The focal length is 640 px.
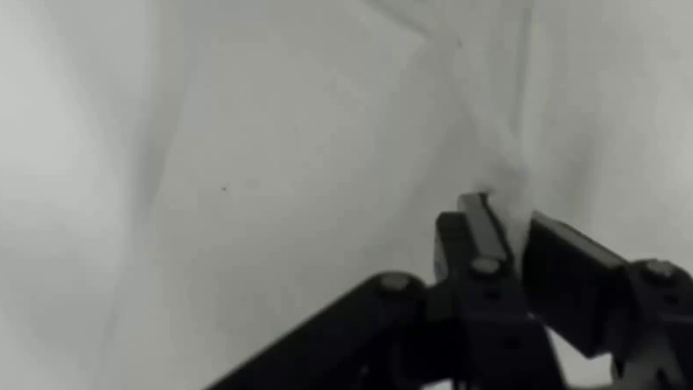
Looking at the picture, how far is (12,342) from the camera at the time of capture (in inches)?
11.38

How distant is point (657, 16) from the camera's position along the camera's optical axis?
0.806 feet

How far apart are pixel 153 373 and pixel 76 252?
0.208 ft

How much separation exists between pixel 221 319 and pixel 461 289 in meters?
0.178

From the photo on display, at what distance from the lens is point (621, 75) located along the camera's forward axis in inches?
9.75

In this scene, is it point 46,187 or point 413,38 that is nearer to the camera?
point 413,38

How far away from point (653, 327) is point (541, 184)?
0.153 m

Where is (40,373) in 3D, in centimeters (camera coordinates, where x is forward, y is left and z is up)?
(29.4, 13.5, -7.9)

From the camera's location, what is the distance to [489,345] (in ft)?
0.322

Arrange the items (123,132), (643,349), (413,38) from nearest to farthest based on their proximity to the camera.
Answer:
(643,349), (413,38), (123,132)

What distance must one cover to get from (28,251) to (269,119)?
118 millimetres

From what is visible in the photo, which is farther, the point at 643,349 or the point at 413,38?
the point at 413,38

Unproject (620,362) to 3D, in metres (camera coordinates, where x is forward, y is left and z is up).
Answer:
(0.100, -0.043, -0.026)

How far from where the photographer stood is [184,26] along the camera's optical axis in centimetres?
24.9

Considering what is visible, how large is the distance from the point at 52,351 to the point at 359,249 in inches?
5.75

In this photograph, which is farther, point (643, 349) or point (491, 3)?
point (491, 3)

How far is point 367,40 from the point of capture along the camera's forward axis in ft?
0.777

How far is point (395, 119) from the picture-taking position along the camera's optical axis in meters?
0.241

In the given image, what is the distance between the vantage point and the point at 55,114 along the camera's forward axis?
0.259 meters

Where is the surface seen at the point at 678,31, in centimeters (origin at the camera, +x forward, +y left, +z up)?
(24.9, -13.4, 6.6)

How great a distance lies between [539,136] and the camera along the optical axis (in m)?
0.247

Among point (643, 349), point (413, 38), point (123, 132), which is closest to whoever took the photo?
point (643, 349)

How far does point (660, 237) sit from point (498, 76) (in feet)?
0.321
